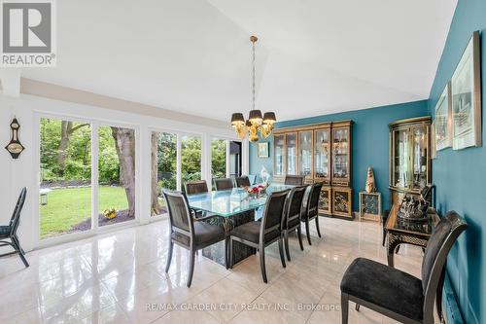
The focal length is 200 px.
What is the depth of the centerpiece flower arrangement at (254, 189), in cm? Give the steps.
Edge pixels: (244, 189), (268, 184)
Real span ≈ 39.1 cm
Span in the image = √((268 - 244)² + (189 - 184)²) = 25 px
Depth = focal length · real span / span in the image = 200 · 39.1 / 25 = 312.8 cm
